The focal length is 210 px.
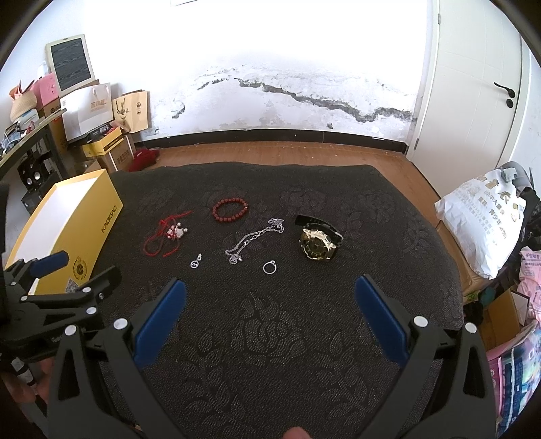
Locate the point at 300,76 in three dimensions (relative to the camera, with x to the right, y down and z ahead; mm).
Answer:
(206, -1051, 1216)

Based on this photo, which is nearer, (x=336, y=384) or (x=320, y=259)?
(x=336, y=384)

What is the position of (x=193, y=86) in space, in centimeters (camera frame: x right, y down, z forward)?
(-59.9, -102.8, 124.1)

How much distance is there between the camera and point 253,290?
0.904ft

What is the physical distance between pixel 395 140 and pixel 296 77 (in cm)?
102.3

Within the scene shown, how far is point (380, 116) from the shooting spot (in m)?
1.382

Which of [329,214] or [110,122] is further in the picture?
[110,122]

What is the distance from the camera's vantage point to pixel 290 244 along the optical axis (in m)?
0.331

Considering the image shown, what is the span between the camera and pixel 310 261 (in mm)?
309

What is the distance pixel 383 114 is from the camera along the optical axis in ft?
4.466

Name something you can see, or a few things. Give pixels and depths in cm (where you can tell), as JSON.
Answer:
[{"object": "red bead bracelet", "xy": [230, 209]}, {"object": "silver ring", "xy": [269, 267]}, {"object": "silver chain necklace", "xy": [246, 242]}, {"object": "white printed bag", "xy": [480, 223]}, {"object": "white door", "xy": [473, 84]}, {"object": "small silver pendant", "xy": [195, 263], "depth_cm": 30.4}]

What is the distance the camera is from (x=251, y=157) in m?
1.413

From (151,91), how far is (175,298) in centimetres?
181.8

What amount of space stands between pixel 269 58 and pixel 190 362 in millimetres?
1615

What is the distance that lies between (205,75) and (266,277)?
5.076ft

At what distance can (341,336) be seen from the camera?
0.741ft

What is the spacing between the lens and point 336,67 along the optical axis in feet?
3.756
